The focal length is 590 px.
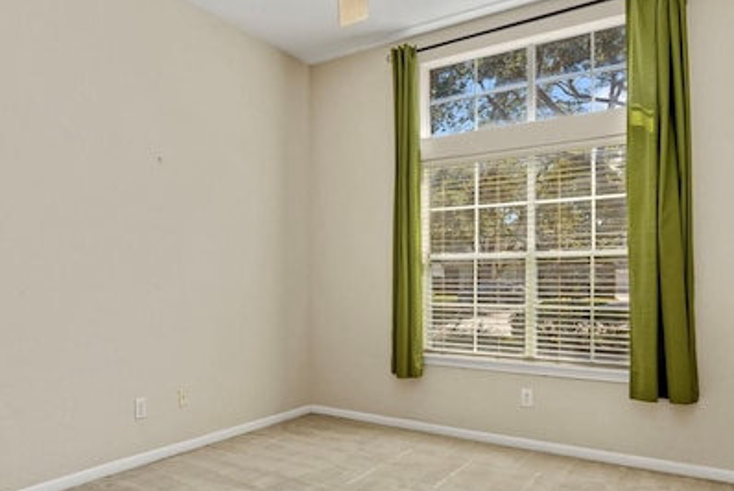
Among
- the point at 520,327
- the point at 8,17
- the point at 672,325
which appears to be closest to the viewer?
the point at 8,17

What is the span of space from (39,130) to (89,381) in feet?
4.79

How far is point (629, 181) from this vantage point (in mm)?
3914

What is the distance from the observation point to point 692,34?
390 centimetres

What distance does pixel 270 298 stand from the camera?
4852mm

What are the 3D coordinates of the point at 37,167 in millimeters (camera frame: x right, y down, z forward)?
(-1813, -434, 3121)

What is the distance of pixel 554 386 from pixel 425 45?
8.91 feet

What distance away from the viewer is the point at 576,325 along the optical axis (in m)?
4.18

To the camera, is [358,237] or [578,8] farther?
[358,237]

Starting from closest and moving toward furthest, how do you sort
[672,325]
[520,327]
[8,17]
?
[8,17], [672,325], [520,327]

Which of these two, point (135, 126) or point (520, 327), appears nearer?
point (135, 126)

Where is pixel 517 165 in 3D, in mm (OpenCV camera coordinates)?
(1046, -558, 4454)

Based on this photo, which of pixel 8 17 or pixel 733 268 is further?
pixel 733 268

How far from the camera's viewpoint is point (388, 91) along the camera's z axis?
4.97 metres

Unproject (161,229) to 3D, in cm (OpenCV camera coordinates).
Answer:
(-138, -10, 387)

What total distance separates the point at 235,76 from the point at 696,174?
3172 mm

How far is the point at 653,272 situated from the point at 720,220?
0.46 meters

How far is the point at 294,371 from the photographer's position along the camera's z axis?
5.08 metres

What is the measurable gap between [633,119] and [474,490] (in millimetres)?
2427

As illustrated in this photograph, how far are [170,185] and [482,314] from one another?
2.44m

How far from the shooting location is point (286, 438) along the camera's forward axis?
4347 mm

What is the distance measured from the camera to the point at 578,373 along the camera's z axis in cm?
410

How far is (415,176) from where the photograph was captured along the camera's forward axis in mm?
4697
